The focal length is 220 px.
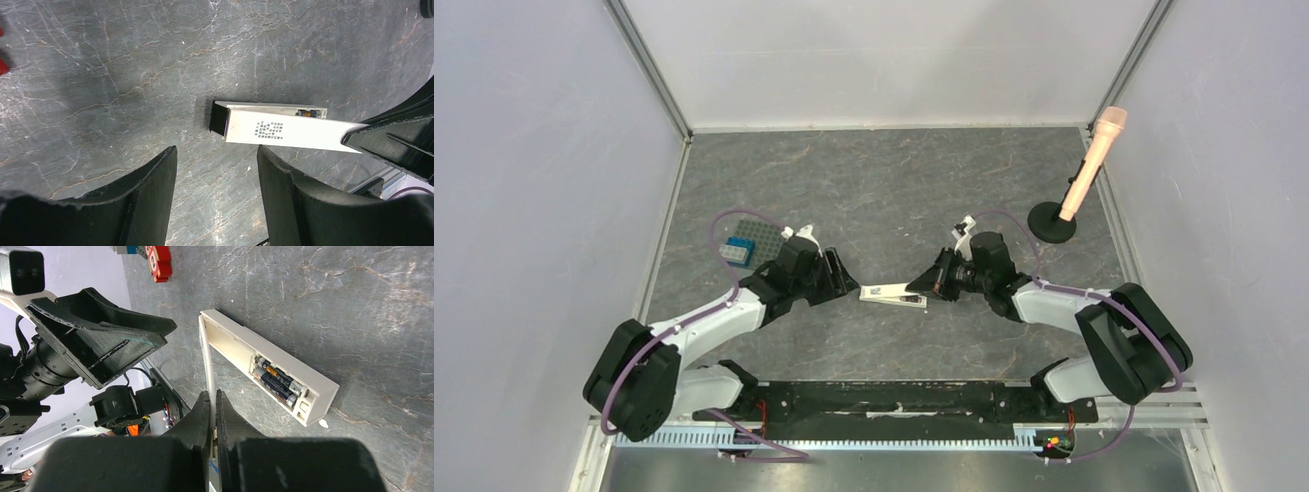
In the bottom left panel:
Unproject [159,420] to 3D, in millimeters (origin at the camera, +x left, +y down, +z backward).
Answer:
(181, 164, -710)

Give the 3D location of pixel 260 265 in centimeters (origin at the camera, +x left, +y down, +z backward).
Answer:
(-3.6, -8.2, -17.4)

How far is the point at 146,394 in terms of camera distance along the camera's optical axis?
50.1 cm

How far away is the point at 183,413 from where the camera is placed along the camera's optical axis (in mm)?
459

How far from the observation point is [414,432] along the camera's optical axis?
0.11 meters

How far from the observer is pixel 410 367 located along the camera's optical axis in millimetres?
108

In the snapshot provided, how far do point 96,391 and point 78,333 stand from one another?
0.61 meters

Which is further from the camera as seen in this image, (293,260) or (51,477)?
(293,260)

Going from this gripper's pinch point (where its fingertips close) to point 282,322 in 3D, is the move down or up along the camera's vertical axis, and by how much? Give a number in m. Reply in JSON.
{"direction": "up", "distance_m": 0.054}

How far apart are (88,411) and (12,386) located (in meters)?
0.20

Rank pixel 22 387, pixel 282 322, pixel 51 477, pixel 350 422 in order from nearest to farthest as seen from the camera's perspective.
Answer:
pixel 51 477 < pixel 350 422 < pixel 282 322 < pixel 22 387

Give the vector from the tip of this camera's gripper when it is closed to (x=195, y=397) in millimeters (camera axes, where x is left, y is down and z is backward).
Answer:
(33, 30, -228)

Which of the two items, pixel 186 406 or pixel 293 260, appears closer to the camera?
pixel 293 260

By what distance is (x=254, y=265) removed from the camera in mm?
180

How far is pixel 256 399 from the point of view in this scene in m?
0.23

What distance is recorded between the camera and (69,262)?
0.57 metres

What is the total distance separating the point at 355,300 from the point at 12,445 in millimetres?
584

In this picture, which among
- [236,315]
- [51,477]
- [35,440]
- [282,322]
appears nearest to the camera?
[51,477]

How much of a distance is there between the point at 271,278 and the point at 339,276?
5.4 centimetres

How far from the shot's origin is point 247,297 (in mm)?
198

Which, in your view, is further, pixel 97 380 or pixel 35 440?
pixel 35 440

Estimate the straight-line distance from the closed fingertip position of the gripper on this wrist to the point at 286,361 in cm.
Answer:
5.8

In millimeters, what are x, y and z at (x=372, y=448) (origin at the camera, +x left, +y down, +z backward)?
(-96, 48, -134)

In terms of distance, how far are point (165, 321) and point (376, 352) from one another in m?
0.22

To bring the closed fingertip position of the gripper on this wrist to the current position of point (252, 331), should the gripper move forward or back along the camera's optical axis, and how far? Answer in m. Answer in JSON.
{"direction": "forward", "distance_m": 0.050}

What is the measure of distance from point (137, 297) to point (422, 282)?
1.801 feet

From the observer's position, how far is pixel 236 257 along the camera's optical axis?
0.20 m
